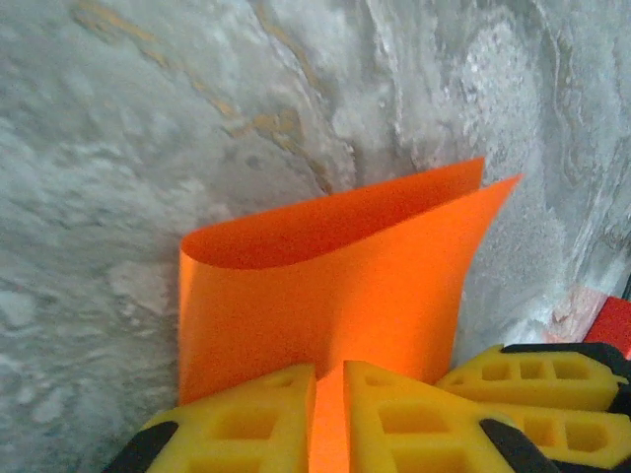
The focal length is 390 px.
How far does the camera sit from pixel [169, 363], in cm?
7
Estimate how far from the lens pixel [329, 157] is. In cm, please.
8
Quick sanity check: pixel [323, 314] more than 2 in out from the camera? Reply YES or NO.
YES
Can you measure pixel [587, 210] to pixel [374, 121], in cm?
18
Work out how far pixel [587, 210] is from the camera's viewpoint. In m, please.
0.21
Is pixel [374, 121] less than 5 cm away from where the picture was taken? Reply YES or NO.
NO
